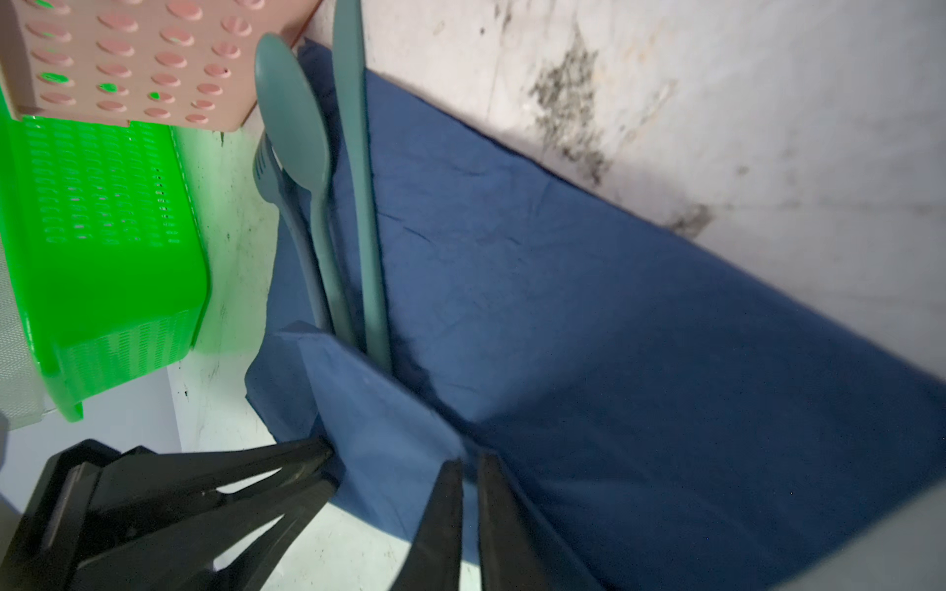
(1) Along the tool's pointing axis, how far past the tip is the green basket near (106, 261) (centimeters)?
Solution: 15.2
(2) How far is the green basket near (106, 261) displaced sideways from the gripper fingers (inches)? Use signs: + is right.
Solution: -9.7
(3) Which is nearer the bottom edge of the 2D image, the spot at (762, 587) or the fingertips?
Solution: The spot at (762, 587).
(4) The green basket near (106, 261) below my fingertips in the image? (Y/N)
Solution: N.
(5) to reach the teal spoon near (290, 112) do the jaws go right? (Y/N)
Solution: N.
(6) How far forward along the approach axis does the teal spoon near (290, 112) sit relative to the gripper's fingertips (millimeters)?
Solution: 77
